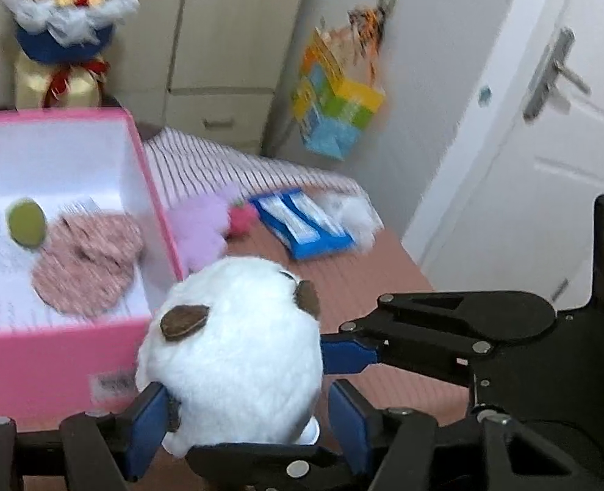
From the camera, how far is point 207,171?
60.9cm

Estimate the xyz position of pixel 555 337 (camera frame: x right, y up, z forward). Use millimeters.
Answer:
(107, -35, 167)

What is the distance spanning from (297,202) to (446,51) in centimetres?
51.0

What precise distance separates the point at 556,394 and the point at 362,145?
3.225 feet

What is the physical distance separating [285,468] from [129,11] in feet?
2.867

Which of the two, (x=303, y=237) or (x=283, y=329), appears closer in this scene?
(x=283, y=329)

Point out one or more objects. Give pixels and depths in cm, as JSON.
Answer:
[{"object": "white plush", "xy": [236, 361], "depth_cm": 13.9}]

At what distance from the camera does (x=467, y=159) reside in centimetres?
89.4

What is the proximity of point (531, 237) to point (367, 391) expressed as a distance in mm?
1020

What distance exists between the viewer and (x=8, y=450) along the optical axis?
70 mm

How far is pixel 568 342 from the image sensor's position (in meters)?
0.161

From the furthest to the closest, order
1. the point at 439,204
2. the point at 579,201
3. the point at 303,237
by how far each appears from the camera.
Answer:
the point at 579,201 > the point at 439,204 > the point at 303,237

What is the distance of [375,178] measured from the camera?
3.434 feet

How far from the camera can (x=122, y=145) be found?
47.0 centimetres

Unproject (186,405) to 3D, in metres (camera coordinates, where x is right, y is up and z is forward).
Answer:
(-0.036, -0.051, 0.137)

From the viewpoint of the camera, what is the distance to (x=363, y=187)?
3.565ft

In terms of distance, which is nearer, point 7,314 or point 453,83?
point 7,314

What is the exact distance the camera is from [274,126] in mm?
1471
